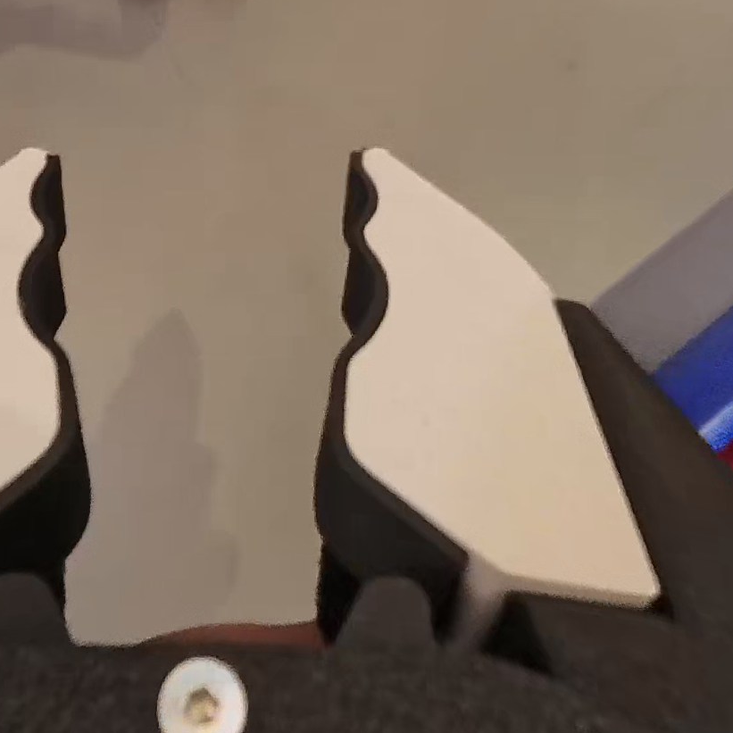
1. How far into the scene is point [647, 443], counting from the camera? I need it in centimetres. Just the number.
8.4
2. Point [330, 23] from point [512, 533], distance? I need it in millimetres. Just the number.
237
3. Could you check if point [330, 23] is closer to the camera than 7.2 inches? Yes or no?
no
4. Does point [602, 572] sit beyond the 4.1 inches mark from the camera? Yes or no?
no
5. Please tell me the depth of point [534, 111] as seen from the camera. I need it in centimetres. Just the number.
26.8
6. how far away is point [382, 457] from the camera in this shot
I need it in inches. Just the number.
3.0
